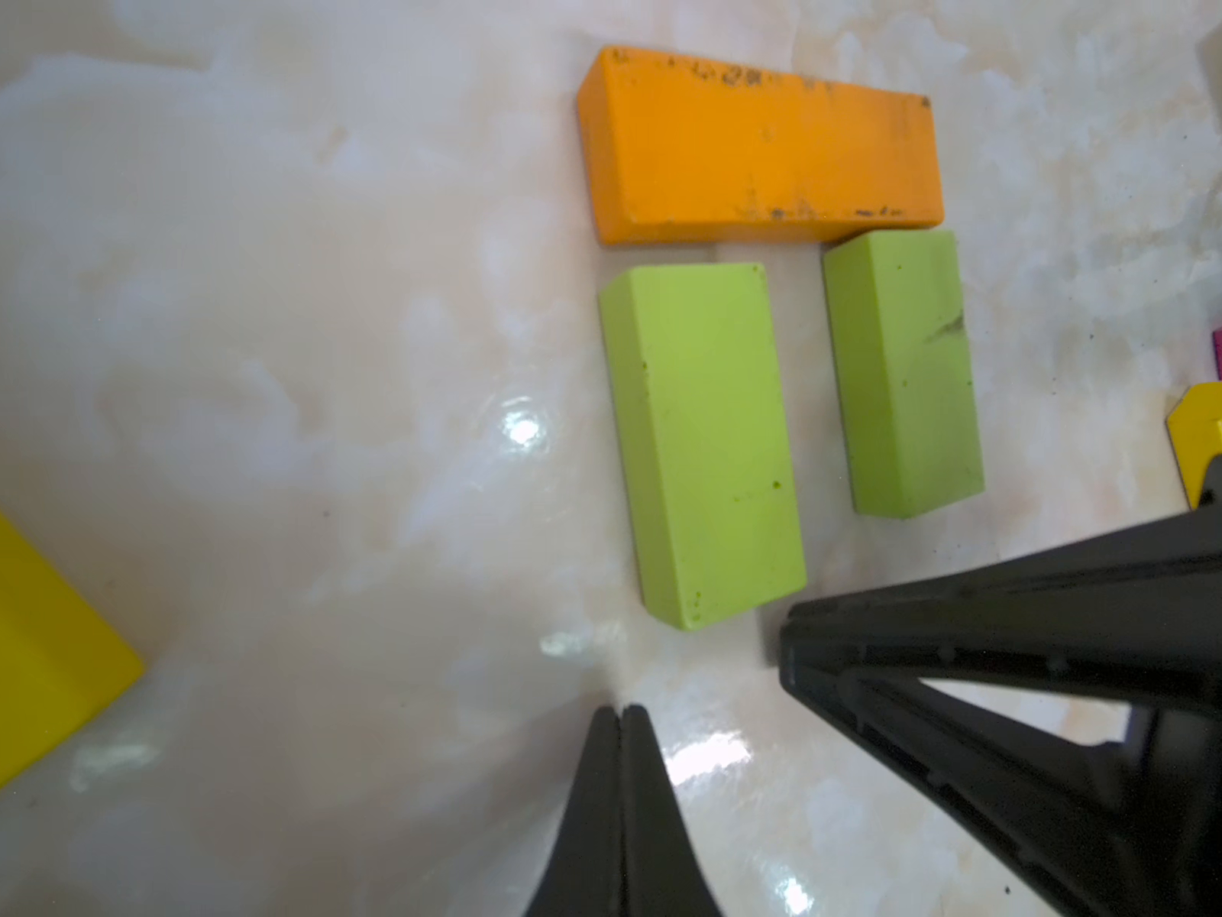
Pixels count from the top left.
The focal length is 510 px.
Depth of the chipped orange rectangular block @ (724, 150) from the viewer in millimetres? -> 96 mm
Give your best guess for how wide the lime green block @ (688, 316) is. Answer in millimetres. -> 32 mm
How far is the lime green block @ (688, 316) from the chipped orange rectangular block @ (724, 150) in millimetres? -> 31 mm
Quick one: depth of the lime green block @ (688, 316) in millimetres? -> 91 mm
